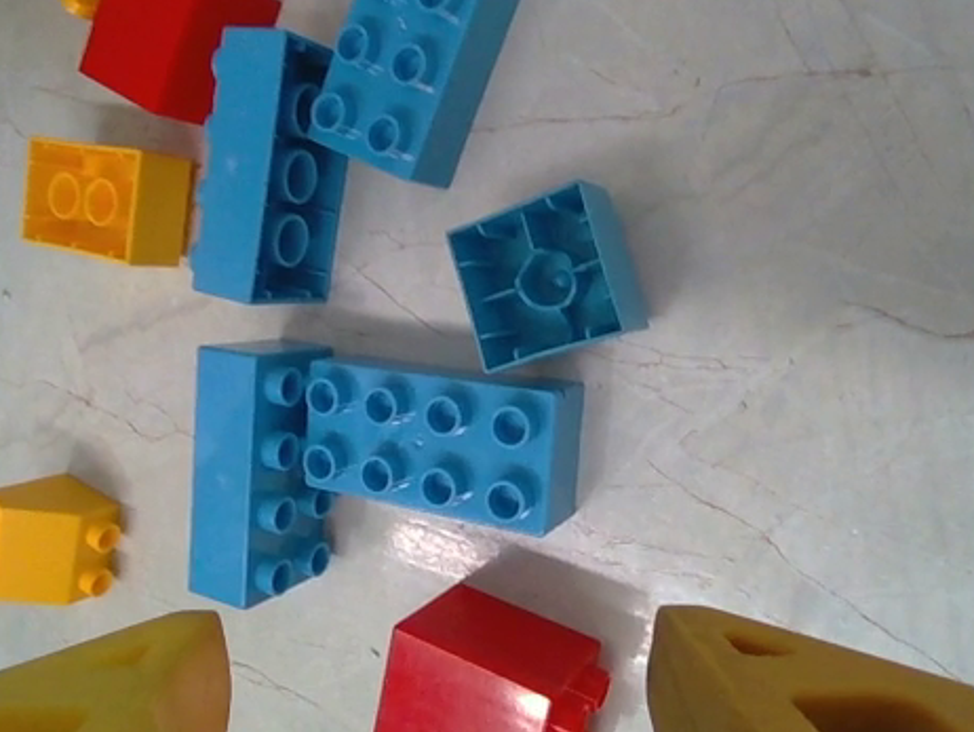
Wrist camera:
lateral gap from the gripper to the red lego: right: 1 cm
TCP approach distance the red lego: 5 cm
the red lego vertical displacement from fingertip boresight, wrist camera: down: 7 cm
